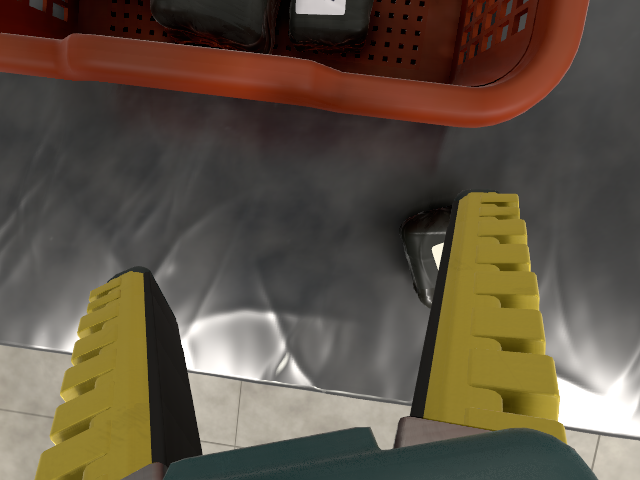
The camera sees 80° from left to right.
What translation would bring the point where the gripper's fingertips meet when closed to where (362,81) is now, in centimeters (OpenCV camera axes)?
(2.4, -7.7, 2.7)

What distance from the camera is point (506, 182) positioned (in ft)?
0.881

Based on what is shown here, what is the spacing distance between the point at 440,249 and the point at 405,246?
0.074ft

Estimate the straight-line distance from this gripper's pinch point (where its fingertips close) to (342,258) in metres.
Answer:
0.146

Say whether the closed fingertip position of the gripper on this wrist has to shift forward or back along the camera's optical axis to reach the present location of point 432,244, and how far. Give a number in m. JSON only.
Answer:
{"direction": "forward", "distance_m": 0.094}

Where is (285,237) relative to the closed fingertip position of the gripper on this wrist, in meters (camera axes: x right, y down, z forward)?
(-0.020, -0.010, 0.146)

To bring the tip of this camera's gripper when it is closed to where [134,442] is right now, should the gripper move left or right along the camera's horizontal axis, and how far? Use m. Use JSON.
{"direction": "left", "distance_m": 0.029}

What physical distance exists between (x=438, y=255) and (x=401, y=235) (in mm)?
27

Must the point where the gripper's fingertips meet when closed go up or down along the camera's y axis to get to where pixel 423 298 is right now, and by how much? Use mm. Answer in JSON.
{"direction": "down", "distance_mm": 28}

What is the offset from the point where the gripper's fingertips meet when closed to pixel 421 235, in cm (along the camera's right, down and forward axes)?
(6.8, -1.1, 9.5)

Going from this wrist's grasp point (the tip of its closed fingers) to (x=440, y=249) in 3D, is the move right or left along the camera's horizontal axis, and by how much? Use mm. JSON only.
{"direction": "right", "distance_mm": 79}

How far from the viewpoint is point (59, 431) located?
76mm

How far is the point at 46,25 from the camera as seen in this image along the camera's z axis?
252 millimetres

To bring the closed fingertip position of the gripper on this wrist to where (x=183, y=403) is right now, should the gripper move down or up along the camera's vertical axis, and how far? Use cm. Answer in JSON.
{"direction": "down", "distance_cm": 3.4}

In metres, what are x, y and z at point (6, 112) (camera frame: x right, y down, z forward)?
(-0.236, -0.096, 0.289)

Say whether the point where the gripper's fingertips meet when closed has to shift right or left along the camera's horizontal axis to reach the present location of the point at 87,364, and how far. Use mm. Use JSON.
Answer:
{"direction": "left", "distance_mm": 51}

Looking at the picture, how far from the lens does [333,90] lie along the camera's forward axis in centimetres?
16.6

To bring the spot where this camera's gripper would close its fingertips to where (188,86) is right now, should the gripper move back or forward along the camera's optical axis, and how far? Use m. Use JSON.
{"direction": "forward", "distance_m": 0.028}

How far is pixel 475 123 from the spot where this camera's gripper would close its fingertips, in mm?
100

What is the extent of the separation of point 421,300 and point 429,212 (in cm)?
5.6
